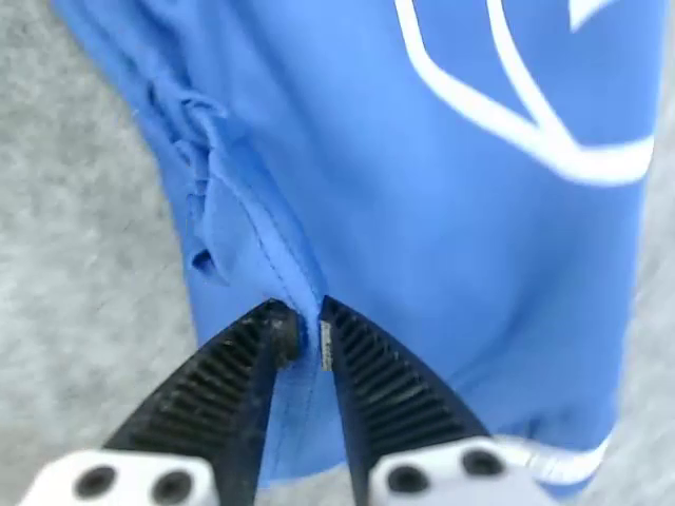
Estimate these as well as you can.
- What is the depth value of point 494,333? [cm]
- 15.6 cm
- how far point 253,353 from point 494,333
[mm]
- 85 mm
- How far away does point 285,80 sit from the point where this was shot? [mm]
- 127 mm
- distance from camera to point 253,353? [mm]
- 108 mm
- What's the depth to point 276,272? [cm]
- 13.2 cm
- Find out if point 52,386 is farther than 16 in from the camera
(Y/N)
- N
